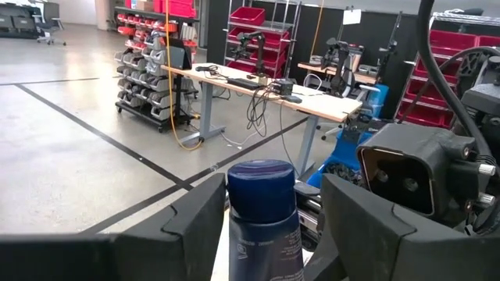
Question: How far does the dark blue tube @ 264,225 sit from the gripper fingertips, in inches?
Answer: 0.7

